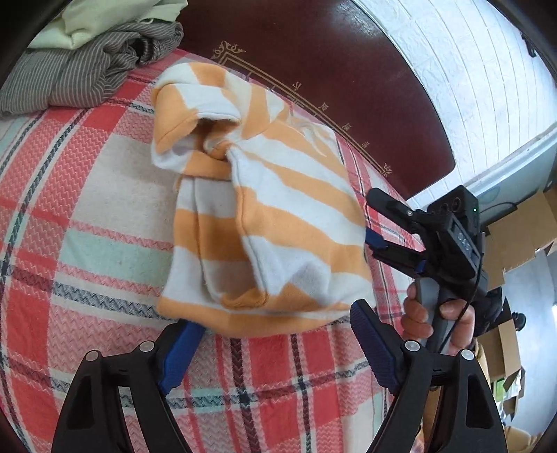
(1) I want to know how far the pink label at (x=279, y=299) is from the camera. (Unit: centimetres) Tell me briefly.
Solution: I don't see the pink label anywhere in the frame.
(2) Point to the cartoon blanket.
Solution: I don't see the cartoon blanket anywhere in the frame.
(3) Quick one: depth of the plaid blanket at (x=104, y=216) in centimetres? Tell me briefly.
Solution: I'd estimate 9.2 centimetres.
